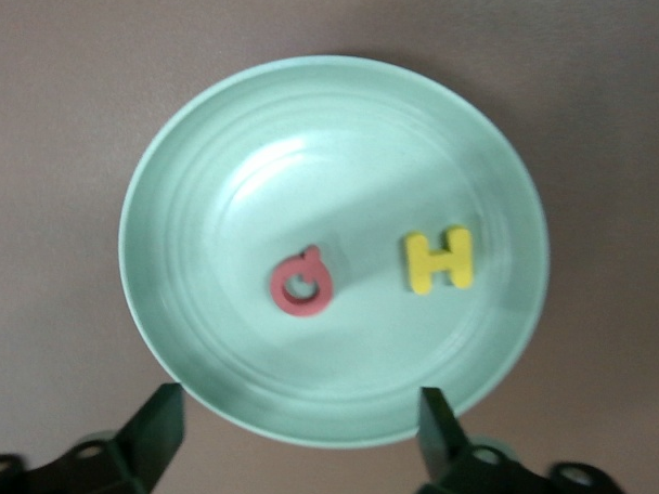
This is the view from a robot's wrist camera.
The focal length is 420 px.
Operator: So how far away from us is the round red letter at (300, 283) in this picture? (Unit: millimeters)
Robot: ~220 mm
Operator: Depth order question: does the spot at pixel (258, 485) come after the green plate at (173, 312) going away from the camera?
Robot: yes
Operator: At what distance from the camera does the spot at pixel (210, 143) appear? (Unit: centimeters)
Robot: ~19 cm
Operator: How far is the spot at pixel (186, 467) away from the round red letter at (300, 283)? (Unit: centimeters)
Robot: ~17 cm
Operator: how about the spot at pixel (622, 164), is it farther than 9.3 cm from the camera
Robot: yes
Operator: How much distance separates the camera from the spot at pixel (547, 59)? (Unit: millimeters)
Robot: ~183 mm
